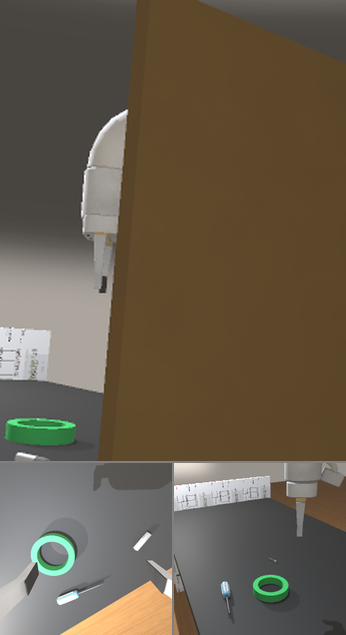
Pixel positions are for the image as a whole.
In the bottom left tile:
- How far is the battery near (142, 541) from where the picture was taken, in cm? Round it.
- I'd estimate 34 centimetres.
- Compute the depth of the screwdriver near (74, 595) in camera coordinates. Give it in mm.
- 376 millimetres.
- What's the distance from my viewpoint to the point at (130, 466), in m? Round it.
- Depth: 0.30 metres.
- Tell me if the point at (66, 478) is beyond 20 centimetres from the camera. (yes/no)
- Yes
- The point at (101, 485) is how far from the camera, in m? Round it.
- Close to 0.31 metres.
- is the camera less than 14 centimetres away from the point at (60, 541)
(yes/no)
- No
